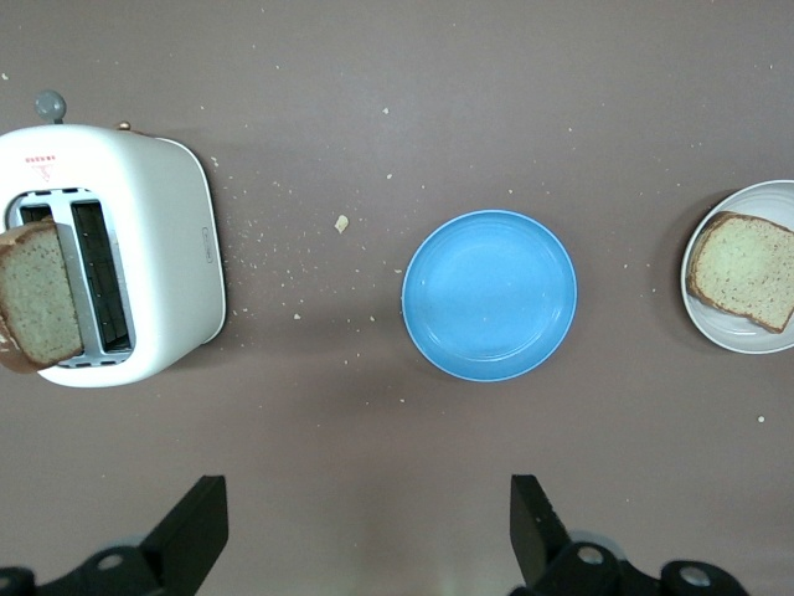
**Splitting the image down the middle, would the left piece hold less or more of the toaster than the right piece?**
more

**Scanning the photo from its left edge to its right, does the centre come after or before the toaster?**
after

